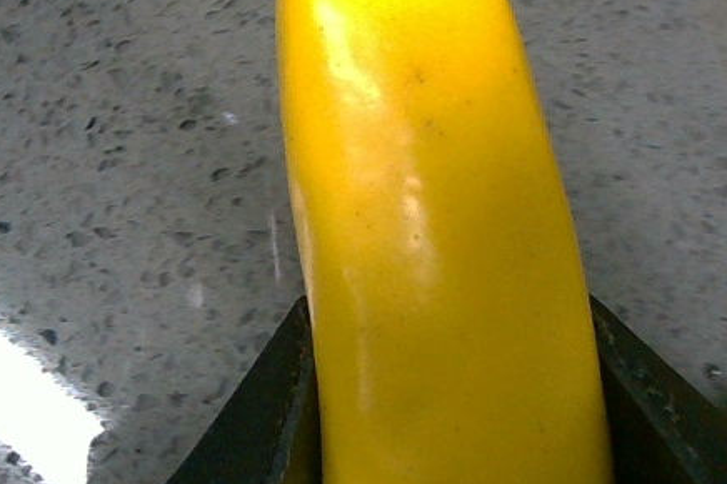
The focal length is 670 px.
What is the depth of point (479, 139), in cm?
7.5
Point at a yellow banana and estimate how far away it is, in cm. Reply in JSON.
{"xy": [464, 424], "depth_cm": 6.9}
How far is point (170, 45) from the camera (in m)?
0.12
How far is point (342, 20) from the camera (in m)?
0.08
